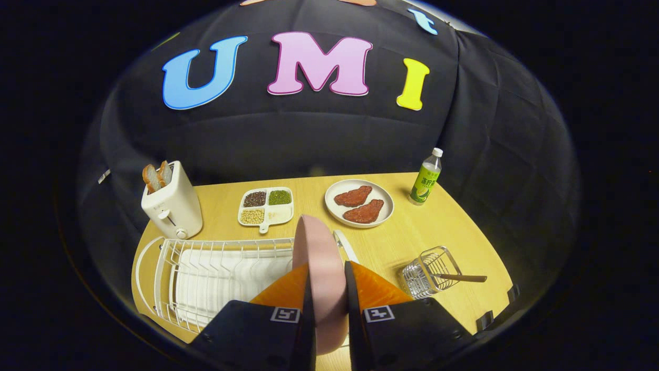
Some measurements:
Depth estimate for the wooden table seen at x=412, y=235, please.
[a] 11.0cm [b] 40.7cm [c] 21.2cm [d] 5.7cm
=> b
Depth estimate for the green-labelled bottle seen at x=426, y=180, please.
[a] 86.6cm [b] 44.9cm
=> b
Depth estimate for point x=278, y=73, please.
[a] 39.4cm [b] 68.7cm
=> a
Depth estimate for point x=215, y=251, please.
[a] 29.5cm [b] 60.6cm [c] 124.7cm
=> a
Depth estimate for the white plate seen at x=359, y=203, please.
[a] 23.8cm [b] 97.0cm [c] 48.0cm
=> c
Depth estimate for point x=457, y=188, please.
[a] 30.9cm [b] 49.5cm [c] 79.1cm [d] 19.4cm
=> c
